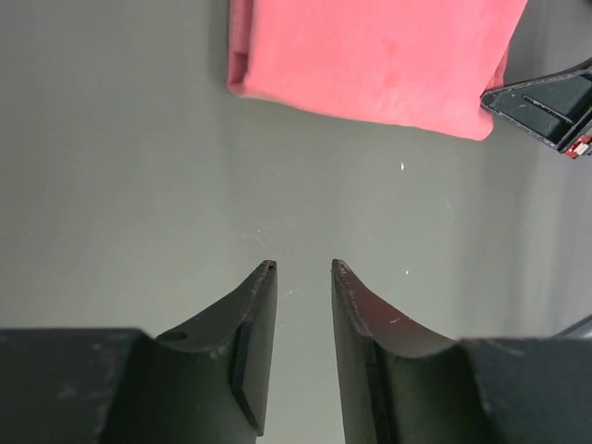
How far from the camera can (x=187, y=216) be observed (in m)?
0.244

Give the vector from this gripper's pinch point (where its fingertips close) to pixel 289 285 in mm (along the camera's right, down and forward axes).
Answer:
(-10, 32, 148)

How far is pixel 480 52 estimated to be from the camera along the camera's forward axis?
0.995 feet

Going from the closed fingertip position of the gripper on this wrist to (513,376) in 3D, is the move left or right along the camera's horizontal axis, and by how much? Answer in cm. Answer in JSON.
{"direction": "right", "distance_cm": 1.8}

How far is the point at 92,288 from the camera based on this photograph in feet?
0.742

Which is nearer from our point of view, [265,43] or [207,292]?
[265,43]

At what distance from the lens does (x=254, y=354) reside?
85 mm

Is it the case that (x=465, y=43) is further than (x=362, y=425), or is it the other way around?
(x=465, y=43)

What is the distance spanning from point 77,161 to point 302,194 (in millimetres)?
151

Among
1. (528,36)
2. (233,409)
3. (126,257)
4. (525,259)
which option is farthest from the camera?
(525,259)

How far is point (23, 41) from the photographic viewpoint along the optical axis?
0.184 meters

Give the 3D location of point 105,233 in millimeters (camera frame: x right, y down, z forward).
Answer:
(-121, 7, 223)

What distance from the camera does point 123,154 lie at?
21.7 cm

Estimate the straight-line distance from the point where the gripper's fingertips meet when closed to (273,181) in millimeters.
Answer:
130

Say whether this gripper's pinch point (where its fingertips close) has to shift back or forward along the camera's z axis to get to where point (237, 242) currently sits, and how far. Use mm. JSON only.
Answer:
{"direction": "forward", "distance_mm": 117}

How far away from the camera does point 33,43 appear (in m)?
0.185

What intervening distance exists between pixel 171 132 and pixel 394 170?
19.1cm

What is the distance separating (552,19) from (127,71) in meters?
0.422

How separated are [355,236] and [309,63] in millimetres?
150

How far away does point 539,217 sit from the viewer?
1.492ft

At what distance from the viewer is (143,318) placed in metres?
0.246

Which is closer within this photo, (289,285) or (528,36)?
(289,285)

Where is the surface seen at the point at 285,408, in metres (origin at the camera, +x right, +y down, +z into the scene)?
(-0.014, 0.169, 0.326)

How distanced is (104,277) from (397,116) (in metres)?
0.239

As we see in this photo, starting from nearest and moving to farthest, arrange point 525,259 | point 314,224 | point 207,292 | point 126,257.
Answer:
1. point 126,257
2. point 207,292
3. point 314,224
4. point 525,259

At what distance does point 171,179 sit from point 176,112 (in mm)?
43

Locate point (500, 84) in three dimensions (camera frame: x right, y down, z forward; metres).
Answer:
(0.190, -0.131, 0.340)
